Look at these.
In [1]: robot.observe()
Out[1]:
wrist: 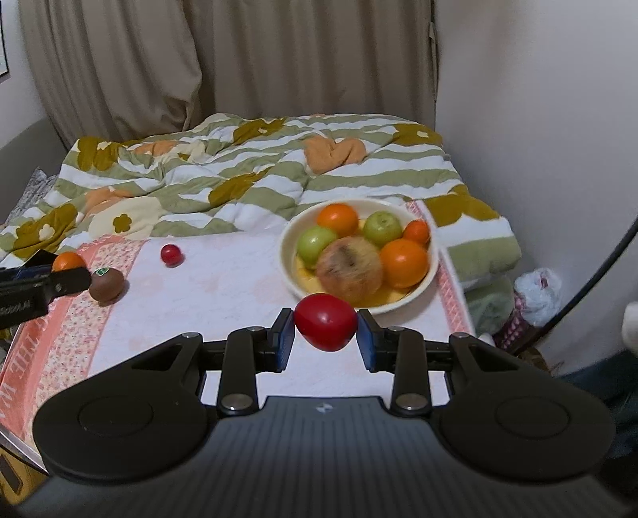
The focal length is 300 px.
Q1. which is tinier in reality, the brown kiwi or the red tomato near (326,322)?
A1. red tomato

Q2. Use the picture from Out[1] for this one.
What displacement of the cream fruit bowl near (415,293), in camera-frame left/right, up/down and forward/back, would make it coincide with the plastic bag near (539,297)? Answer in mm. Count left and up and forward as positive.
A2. (-451, -82, +299)

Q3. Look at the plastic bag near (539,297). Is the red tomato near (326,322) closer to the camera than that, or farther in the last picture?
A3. closer

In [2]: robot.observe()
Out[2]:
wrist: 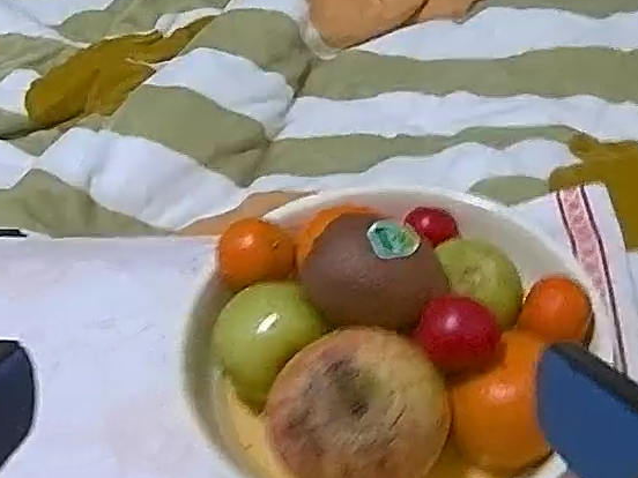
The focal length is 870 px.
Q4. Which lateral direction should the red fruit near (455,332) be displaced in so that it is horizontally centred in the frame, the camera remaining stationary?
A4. left

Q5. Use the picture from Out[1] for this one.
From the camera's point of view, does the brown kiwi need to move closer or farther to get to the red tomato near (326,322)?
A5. closer

